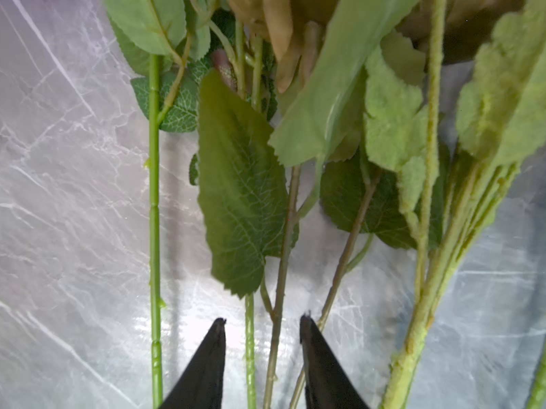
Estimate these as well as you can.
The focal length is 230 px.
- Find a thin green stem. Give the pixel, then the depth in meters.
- (248, 339), 0.136 m
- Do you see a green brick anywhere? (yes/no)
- no
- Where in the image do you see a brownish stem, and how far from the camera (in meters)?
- (278, 318), 0.115 m
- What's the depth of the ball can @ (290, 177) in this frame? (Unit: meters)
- not found
